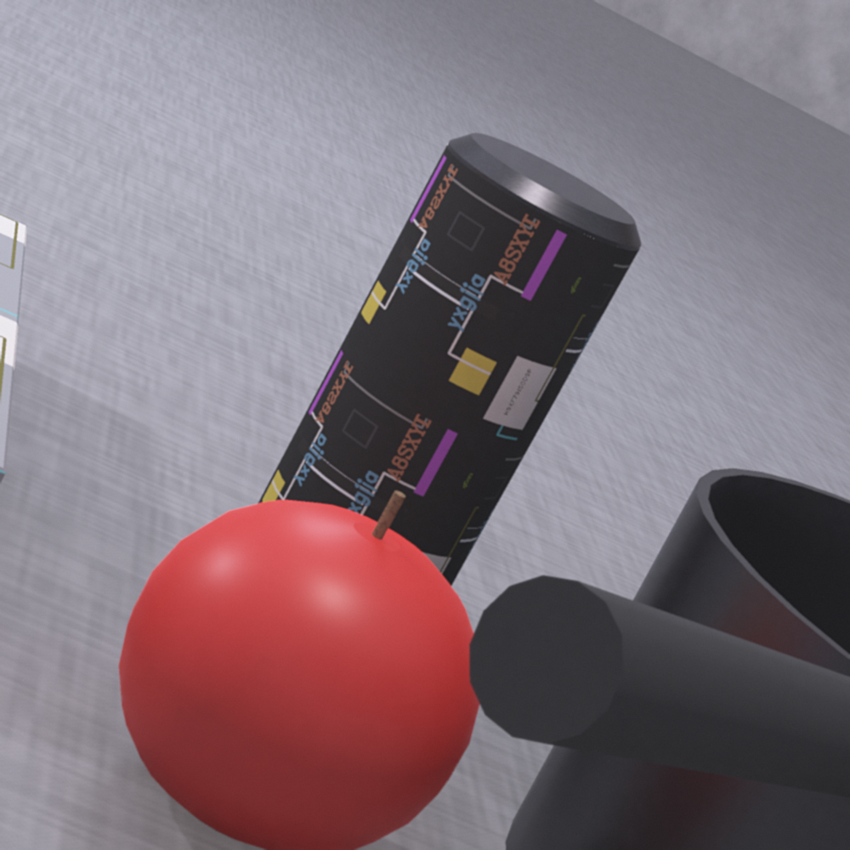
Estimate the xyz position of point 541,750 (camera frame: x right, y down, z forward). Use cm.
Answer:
(3.0, 8.5, 60.5)

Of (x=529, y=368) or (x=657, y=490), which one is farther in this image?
(x=657, y=490)

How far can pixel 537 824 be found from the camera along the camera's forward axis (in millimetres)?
521

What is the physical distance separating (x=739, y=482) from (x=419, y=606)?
0.129m

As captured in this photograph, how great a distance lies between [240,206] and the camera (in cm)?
101.4

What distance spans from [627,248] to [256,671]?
0.533ft

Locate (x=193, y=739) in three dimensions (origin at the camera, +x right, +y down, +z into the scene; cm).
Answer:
(-4.5, 6.0, 44.7)

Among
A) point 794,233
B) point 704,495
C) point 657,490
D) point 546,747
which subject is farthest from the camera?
point 794,233

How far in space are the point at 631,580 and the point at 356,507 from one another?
0.247 meters

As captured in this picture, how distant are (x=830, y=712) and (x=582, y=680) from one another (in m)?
0.100

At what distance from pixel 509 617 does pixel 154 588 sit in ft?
0.564

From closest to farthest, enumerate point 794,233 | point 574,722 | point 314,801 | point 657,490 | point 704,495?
point 574,722
point 314,801
point 704,495
point 657,490
point 794,233

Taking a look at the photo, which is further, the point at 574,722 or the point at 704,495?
the point at 704,495

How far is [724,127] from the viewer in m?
2.606

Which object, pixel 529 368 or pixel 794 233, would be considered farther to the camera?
pixel 794 233

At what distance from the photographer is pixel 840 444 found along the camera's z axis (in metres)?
1.202

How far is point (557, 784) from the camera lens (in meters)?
0.519

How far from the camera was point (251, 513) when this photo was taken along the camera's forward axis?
18.39 inches

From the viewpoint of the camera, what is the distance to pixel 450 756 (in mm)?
462

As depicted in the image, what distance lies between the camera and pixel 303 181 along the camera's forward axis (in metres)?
1.134

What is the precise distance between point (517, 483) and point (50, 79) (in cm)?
35.6

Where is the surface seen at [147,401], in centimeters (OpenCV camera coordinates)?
(-8.4, -0.7, 70.5)

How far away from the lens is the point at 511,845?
0.534 m
